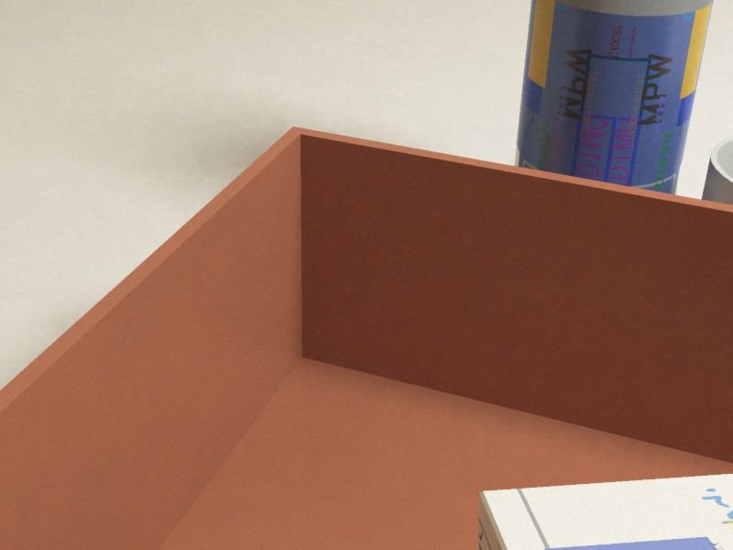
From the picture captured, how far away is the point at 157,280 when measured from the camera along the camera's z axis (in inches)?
14.54

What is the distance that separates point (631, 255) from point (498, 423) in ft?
0.331

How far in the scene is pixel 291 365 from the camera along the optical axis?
20.19 inches

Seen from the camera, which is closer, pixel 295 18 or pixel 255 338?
pixel 255 338

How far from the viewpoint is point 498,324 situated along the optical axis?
47.4 cm

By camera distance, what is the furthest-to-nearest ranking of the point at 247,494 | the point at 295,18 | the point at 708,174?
the point at 295,18, the point at 708,174, the point at 247,494

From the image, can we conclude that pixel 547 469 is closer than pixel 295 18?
Yes

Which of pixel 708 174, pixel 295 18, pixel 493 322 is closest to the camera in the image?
pixel 493 322

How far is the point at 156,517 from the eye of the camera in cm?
40.7

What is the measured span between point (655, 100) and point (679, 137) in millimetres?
33

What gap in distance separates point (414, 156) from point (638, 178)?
152 mm

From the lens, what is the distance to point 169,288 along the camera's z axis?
379 millimetres

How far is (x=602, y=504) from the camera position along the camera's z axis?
251 millimetres

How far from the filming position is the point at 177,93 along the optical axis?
2.669ft

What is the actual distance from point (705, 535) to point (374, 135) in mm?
548

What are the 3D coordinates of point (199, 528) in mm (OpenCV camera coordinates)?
(-65, 99, 425)

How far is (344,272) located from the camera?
19.32 inches

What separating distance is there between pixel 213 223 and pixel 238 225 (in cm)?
2.2

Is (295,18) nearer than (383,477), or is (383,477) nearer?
(383,477)

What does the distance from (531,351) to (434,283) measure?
5.2 centimetres

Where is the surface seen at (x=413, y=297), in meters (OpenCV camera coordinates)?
(0.021, 0.010, 0.484)

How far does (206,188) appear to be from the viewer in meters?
0.682

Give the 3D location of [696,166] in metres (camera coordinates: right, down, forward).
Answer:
(0.221, -0.073, 0.727)
